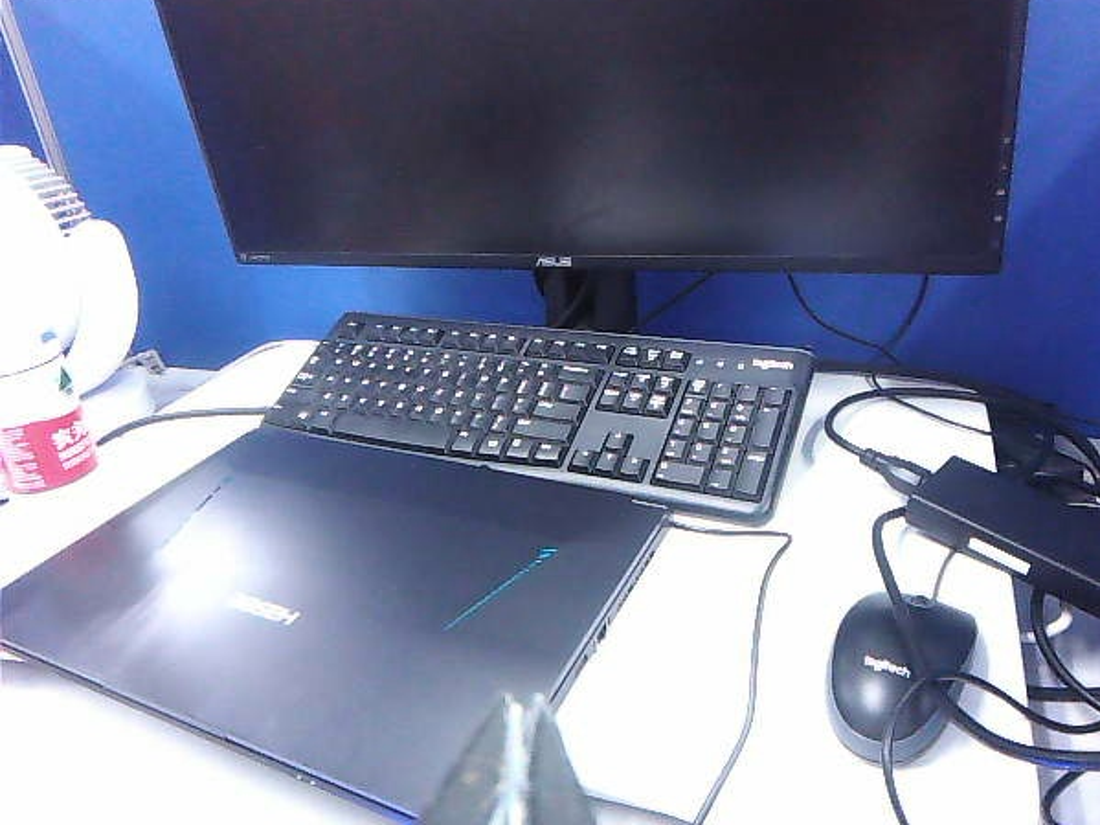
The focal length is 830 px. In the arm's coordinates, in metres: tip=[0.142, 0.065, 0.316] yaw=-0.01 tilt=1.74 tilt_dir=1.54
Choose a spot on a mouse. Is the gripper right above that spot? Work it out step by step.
Mouse: pixel (895, 671)
Where the gripper would land: below the image
Gap right in the image ≈ 0.120 m
Gap up in the image ≈ 0.228 m
Image right, in the arm's axes = (cos(yaw), sin(yaw)) = (cos(-0.01), sin(-0.01)) = (1.000, -0.010)
Image up, in the arm's axes = (-sin(yaw), cos(yaw)) = (0.010, 1.000)
Move = gap right × image right + gap up × image up = 0.120 × (1.000, -0.010) + 0.228 × (0.010, 1.000) = (0.122, 0.227) m
Target = tip + move = (0.142, 0.065) + (0.122, 0.227) = (0.264, 0.292) m
Distance to move = √(0.122² + 0.227²) = 0.258 m
Lined up (within 0.02 m)? 0.258 ≥ 0.02, so no
